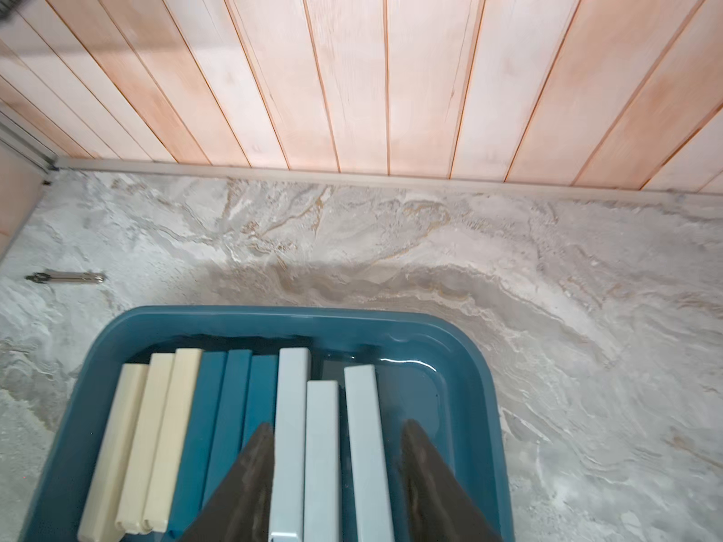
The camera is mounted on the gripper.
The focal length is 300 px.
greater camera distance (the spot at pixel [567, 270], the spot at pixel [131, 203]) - The spot at pixel [131, 203]
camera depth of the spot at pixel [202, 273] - 37.4 centimeters
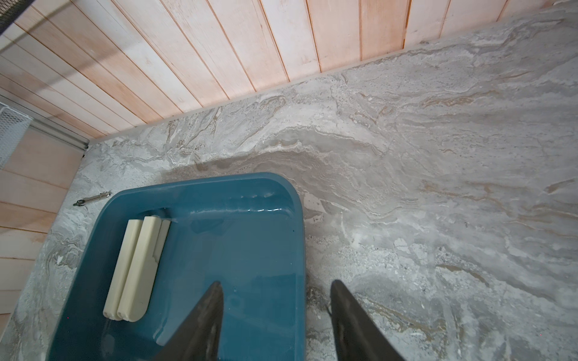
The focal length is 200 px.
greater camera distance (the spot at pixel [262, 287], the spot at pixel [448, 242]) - The spot at pixel [262, 287]
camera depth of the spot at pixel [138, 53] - 38.5 centimeters
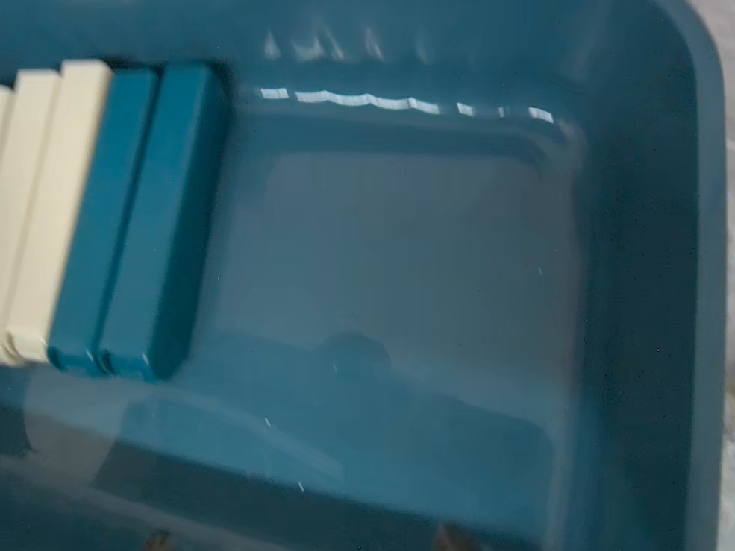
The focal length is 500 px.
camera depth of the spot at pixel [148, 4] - 22.6 centimeters
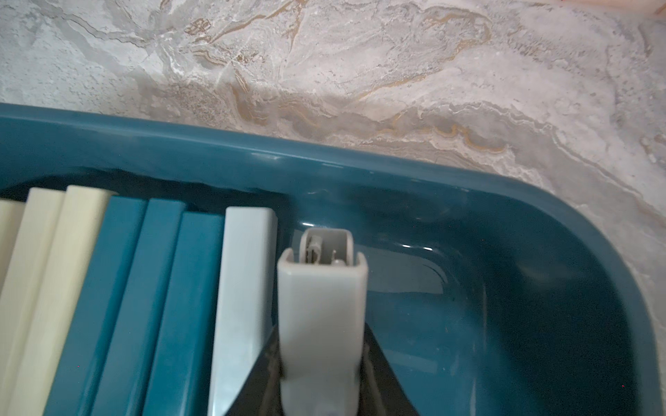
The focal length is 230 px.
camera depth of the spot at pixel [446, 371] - 13.7 centimeters
